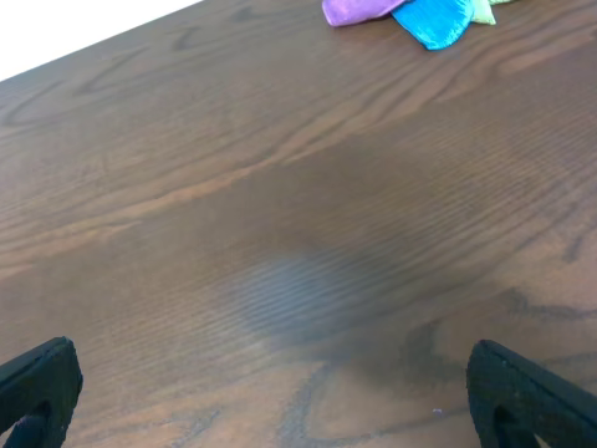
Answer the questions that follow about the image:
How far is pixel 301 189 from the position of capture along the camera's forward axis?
0.359 meters

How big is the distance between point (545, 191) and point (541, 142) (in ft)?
0.169

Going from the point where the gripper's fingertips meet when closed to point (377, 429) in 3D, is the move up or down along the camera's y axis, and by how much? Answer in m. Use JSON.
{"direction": "down", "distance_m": 0.091}

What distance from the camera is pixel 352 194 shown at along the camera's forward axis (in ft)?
1.141

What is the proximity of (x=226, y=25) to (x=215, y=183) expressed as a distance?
26.9 cm

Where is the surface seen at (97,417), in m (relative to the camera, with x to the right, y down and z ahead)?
(-0.142, 0.137, 0.273)

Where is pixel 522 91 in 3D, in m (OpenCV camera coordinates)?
(0.206, -0.122, 0.386)

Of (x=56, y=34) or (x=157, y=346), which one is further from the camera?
(x=56, y=34)

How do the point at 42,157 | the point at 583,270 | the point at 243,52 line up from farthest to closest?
the point at 243,52 → the point at 42,157 → the point at 583,270

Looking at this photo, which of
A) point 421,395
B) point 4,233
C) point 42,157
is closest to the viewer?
point 421,395

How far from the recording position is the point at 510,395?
8.1cm

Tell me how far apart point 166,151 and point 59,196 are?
0.120m

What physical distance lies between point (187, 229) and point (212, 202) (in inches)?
1.35

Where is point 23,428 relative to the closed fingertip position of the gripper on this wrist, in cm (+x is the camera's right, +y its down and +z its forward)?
(-4.9, 0.7, -1.7)

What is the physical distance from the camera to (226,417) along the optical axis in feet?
0.866

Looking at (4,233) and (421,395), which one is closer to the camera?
(421,395)

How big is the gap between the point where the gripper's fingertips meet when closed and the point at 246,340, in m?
0.204

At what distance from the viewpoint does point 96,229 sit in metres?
0.366

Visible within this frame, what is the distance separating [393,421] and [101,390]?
0.204 meters

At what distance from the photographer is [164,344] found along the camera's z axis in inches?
11.69

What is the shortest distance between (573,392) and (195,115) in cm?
42.4

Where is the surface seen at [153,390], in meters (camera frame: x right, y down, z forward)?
(-0.103, 0.118, 0.279)

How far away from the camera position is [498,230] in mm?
312

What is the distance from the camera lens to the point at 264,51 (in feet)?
1.577

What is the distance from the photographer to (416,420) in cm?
25.0

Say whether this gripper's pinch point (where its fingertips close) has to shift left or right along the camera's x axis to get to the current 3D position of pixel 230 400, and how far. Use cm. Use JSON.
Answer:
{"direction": "left", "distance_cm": 3.8}
